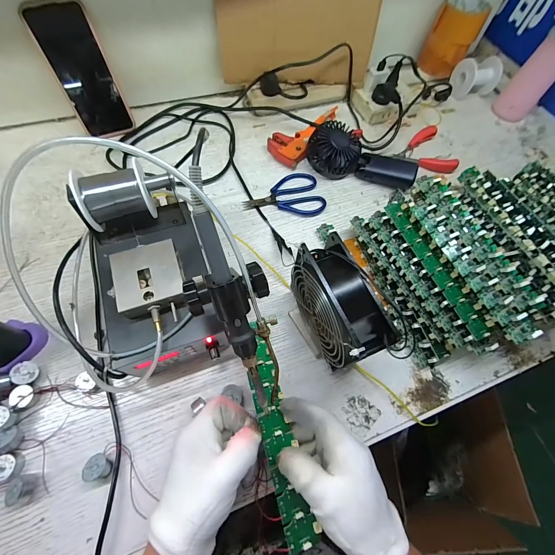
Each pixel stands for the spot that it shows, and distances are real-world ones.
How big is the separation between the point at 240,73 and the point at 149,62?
0.487ft

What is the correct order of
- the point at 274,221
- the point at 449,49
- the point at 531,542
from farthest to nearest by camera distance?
the point at 531,542 > the point at 449,49 > the point at 274,221

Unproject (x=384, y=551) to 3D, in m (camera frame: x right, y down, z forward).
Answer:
(0.083, 0.212, 0.218)

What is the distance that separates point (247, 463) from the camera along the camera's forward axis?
0.23 m

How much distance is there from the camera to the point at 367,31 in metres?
0.46

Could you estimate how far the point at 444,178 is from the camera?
1.596ft

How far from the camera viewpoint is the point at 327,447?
0.810 feet

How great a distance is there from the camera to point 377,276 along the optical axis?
1.292 ft

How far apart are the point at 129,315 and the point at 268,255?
0.20 m

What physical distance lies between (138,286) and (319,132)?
1.173 ft

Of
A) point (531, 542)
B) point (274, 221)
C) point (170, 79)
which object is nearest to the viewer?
point (274, 221)

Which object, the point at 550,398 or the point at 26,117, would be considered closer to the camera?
the point at 26,117

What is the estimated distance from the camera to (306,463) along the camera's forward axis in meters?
0.24

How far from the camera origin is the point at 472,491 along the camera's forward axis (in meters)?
0.75

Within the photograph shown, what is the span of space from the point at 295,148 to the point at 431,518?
1055 millimetres

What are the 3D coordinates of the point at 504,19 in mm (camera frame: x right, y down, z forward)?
(468, -533, 580)

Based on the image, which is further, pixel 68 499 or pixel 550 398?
pixel 550 398

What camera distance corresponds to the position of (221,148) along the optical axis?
1.592 feet

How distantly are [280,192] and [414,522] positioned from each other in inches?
40.40

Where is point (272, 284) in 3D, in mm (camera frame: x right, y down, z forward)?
(-7, 9, 387)

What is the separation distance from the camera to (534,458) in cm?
92.5

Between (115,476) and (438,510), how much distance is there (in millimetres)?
937

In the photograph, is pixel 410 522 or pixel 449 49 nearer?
pixel 449 49
